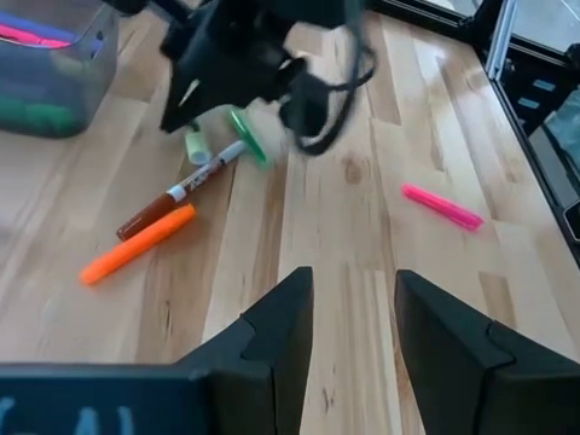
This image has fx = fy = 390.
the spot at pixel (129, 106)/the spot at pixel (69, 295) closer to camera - The spot at pixel (69, 295)
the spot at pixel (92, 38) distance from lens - 30.2cm
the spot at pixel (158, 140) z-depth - 34.4cm
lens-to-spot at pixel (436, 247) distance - 34.7cm
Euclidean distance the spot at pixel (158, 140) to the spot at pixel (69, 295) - 15.0cm
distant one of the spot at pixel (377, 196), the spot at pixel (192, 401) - The spot at pixel (377, 196)
